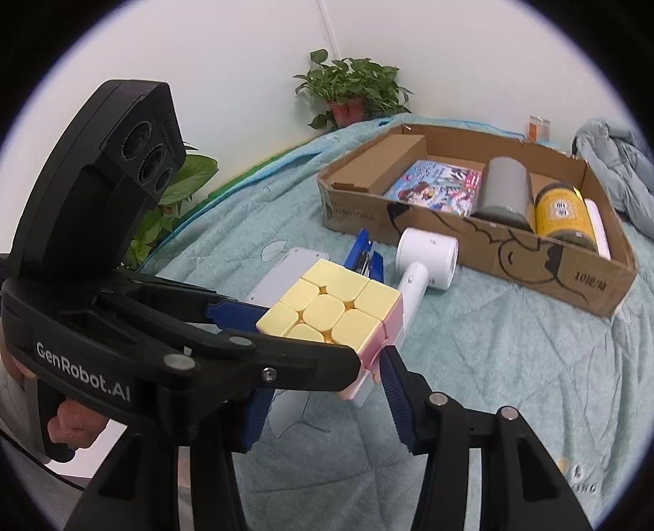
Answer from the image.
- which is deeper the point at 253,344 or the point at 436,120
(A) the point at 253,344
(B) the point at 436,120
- (B)
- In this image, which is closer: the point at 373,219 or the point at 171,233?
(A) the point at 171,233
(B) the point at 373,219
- (B)
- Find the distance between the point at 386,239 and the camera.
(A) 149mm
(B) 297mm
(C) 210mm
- (B)
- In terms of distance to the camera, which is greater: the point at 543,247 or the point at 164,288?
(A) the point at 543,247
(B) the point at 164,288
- (A)
